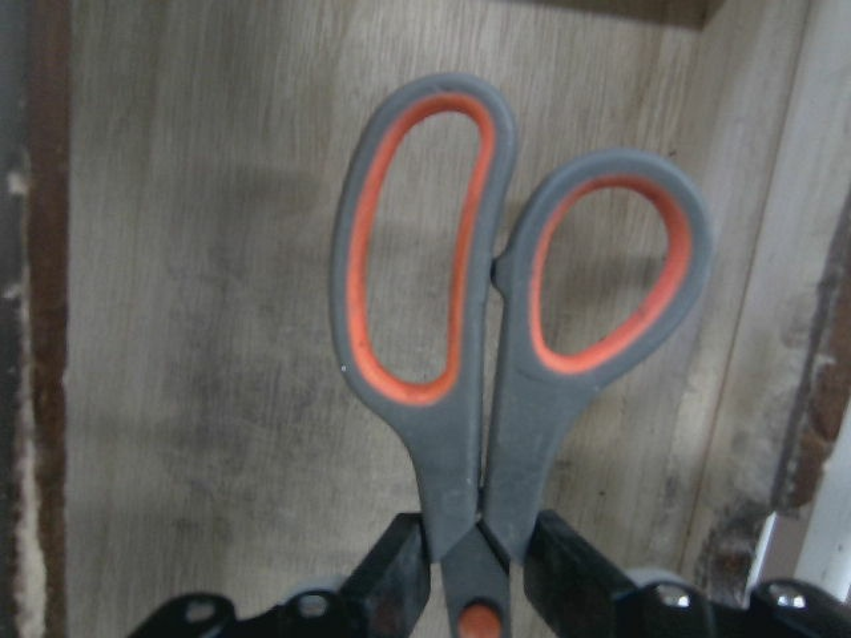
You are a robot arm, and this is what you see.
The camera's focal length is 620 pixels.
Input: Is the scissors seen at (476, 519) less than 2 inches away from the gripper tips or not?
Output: yes
